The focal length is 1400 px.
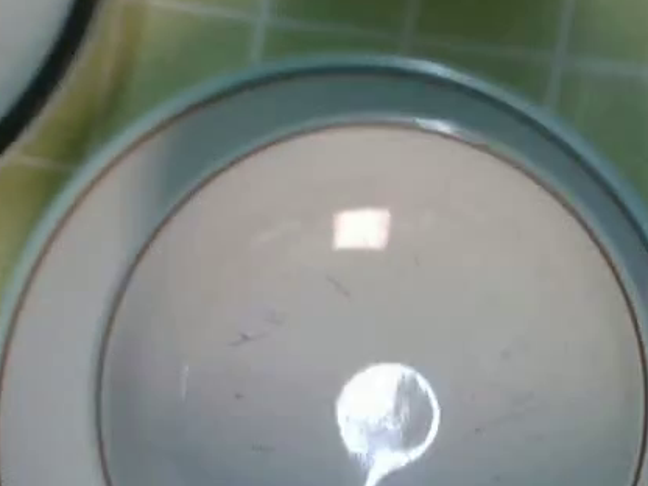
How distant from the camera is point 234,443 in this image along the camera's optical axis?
339 millimetres

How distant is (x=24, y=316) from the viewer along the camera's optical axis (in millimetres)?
349

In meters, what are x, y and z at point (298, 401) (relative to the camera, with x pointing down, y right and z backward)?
(0.039, -0.006, -0.347)

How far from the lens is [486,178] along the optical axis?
1.111 ft

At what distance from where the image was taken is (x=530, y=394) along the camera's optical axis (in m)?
0.338

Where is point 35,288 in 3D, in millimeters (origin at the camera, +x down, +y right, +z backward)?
(12, -72, -350)

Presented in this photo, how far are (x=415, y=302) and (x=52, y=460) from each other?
0.320ft

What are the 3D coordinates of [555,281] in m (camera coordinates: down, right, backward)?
(0.009, 0.055, -0.335)

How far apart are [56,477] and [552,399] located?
123 mm

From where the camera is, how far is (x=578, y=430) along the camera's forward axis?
334mm

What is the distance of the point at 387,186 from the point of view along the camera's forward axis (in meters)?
0.346

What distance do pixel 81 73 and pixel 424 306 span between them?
11.2 centimetres

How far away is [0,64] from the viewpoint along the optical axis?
1.215ft

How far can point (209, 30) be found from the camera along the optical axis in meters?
0.373

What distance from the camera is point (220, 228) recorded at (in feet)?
1.126

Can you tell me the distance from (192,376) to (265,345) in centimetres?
2.0

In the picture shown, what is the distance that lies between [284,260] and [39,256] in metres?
0.061
